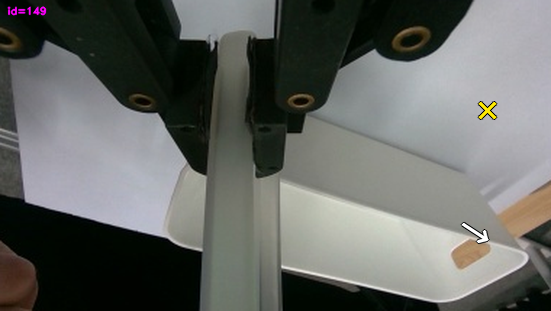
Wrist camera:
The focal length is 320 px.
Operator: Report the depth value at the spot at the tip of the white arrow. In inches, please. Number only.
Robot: 9.2
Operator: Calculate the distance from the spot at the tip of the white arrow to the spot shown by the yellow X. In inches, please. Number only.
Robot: 4.3
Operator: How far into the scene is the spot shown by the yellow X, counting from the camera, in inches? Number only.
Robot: 10.6
